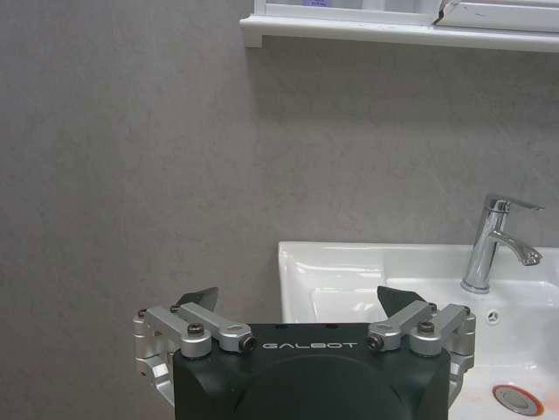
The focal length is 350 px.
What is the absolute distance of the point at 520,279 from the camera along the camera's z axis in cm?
70.9

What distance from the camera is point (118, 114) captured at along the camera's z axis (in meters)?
0.619

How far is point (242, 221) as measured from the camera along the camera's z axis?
2.241ft

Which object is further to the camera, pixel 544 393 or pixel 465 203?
pixel 465 203

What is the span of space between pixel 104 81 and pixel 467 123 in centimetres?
67.6

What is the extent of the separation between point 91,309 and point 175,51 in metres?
0.541

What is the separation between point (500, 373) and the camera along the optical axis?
1.987 feet

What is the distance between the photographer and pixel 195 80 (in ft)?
2.007

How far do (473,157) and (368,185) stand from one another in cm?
21.5

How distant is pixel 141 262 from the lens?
2.275ft

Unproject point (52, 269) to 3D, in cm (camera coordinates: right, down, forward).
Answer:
(-46.2, 11.0, 68.5)

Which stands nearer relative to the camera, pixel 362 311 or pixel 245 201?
pixel 362 311

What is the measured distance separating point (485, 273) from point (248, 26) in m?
0.601

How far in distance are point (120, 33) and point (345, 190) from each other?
49.1 centimetres

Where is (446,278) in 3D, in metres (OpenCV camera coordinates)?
(0.337, 0.131, 0.698)

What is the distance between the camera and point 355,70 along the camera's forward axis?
619mm

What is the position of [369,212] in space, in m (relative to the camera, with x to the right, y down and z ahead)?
(0.175, -0.005, 0.690)

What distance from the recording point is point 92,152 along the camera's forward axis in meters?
0.633

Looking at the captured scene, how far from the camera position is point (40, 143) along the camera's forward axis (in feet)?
2.047

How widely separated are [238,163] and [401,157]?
0.314m
